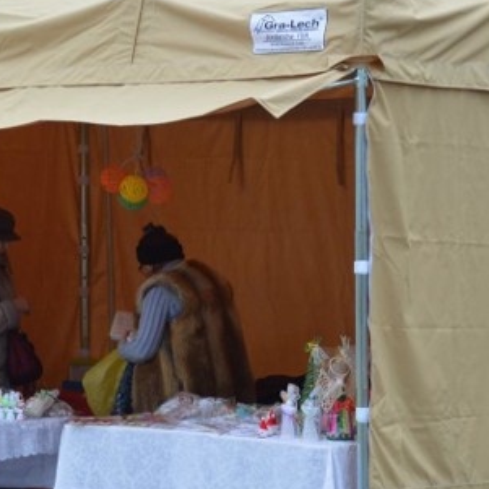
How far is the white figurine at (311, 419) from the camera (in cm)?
787.9
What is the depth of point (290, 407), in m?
7.947
